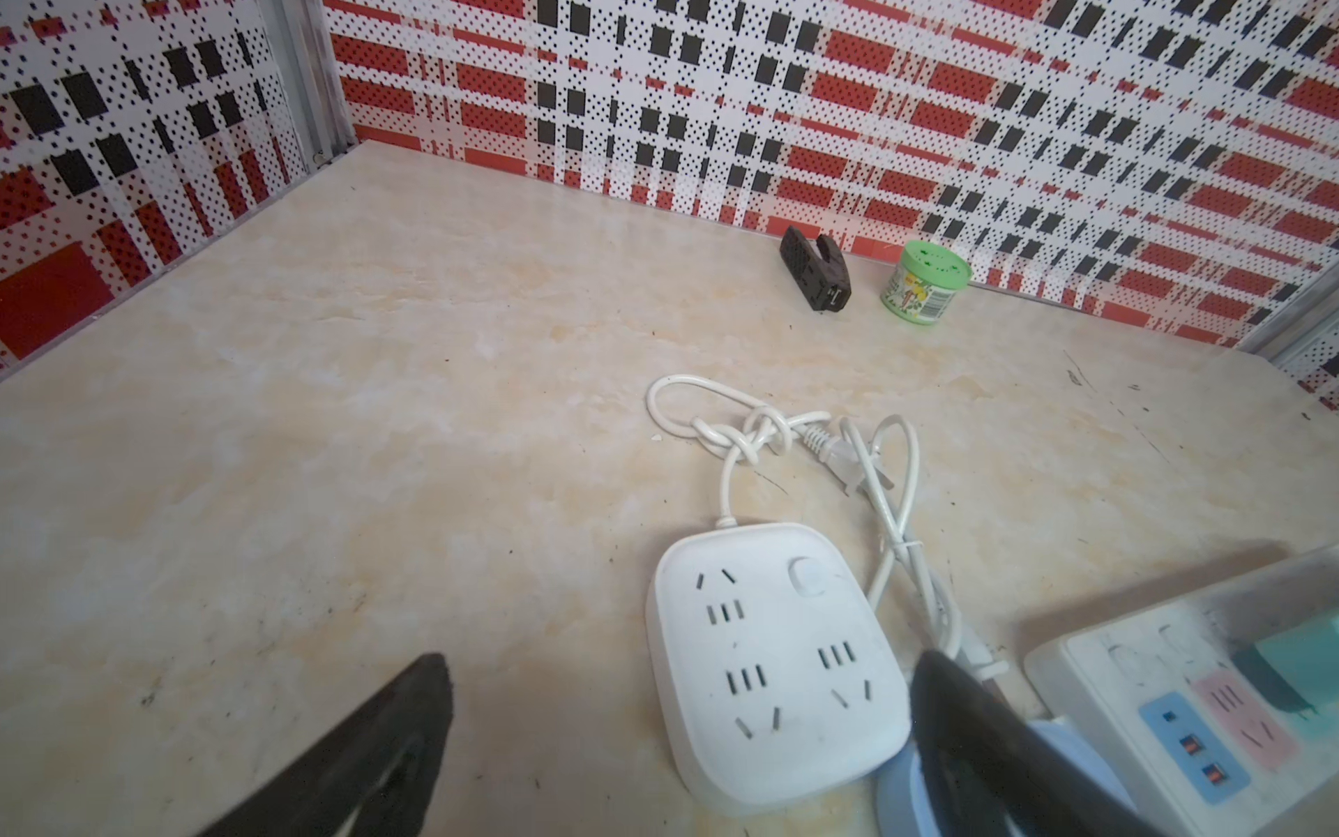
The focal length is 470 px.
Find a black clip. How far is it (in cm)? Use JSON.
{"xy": [820, 274], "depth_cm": 44.0}
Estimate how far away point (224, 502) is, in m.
0.215
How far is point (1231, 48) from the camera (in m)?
0.460
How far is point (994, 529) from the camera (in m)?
0.306
